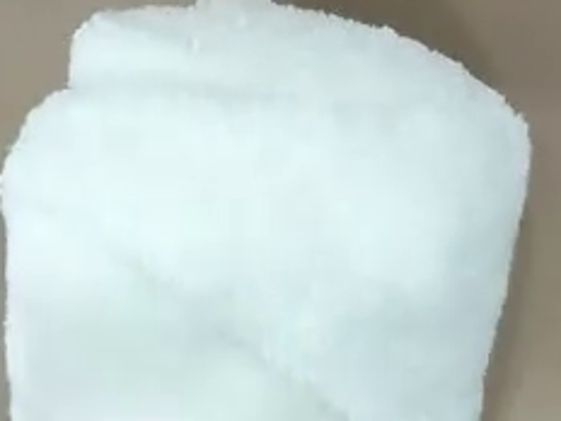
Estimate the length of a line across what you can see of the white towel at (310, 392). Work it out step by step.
Real size ≈ 7.9 cm
Edge pixels: (9, 401), (485, 387)
Apparent size = √((485 − 9)² + (401 − 387)²) = 476 px
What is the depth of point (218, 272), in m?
0.12
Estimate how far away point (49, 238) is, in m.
0.12
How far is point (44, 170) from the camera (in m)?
0.12
